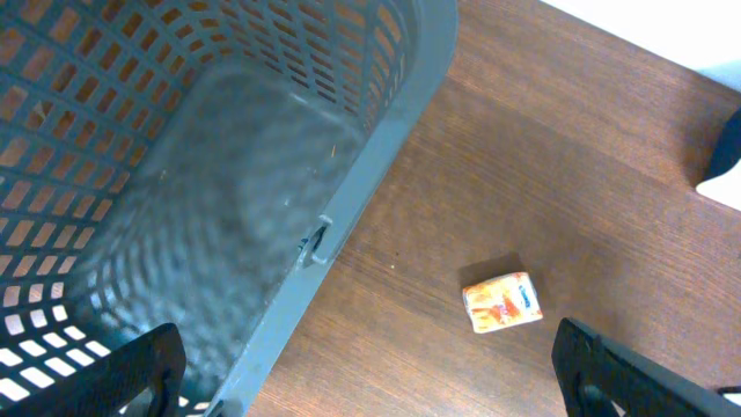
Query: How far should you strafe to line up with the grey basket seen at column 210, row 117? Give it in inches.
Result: left: 7.7 in
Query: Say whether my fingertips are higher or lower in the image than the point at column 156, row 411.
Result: higher
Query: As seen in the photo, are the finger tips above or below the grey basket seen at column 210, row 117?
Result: below
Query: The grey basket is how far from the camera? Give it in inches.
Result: roughly 17.8 in
